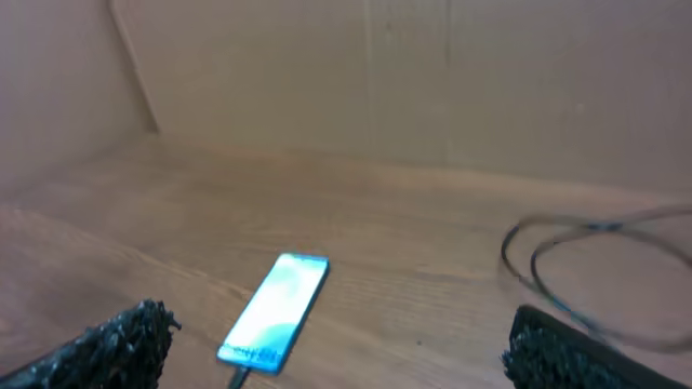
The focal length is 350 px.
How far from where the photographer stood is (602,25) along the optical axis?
448mm

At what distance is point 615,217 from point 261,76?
2.200 feet

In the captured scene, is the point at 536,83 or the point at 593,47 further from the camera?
the point at 536,83

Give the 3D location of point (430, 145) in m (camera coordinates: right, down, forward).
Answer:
(0.161, -0.087, 0.641)

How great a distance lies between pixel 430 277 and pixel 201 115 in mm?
727

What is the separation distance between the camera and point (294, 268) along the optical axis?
455 millimetres

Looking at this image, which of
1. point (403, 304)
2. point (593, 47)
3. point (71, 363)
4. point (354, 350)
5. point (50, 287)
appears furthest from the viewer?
point (50, 287)

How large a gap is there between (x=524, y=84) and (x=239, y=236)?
1.615ft

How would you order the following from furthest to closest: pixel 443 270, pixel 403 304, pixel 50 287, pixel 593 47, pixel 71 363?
pixel 50 287
pixel 593 47
pixel 443 270
pixel 403 304
pixel 71 363

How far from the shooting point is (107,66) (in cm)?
93.6

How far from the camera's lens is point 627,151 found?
1.649 ft

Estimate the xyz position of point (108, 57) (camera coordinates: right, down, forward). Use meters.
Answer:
(-0.630, -0.364, 0.935)

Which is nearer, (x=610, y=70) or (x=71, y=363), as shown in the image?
(x=71, y=363)

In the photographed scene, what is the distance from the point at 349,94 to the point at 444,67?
18.4 cm

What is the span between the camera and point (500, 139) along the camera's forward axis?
579 millimetres

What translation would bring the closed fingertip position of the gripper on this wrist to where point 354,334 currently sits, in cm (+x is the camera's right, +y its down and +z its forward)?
(1.2, 11.5, 27.5)

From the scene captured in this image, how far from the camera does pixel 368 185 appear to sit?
625mm

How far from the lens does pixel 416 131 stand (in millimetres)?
641

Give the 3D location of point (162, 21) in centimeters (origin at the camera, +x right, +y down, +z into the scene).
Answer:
(-41.5, -39.6, 80.2)

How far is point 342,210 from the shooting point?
0.57 metres

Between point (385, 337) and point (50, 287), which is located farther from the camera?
point (50, 287)

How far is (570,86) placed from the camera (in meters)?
0.50

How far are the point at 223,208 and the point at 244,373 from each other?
1.109 feet

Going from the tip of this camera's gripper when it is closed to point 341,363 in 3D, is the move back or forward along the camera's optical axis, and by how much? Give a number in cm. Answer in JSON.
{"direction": "forward", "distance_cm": 25.0}

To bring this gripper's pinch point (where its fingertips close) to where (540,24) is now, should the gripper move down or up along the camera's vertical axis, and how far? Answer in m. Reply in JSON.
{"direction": "up", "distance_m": 0.267}

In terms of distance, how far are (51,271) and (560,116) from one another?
81.4 centimetres

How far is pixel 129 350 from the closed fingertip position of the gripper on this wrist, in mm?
50
